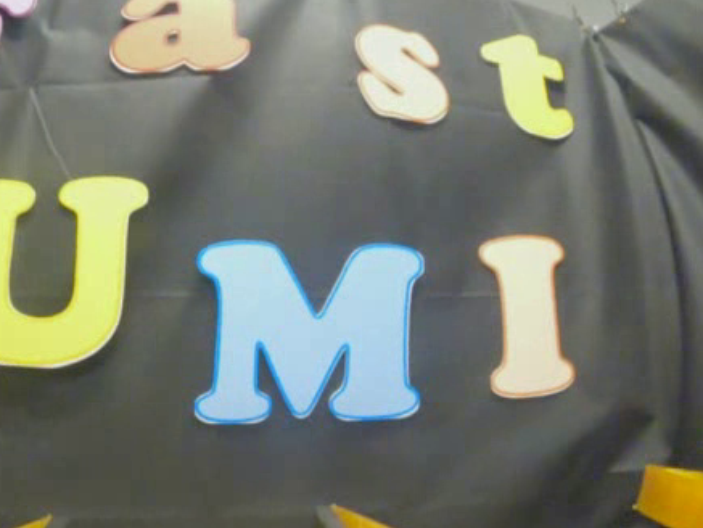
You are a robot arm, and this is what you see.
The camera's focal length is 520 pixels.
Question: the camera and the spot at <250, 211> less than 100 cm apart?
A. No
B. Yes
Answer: B

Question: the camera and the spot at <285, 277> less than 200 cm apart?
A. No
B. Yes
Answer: B

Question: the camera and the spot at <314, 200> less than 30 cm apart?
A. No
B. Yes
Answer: A

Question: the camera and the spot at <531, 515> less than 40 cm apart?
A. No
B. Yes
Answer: A

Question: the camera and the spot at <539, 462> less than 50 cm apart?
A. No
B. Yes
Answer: A

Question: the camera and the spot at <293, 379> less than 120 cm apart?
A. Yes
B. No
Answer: A

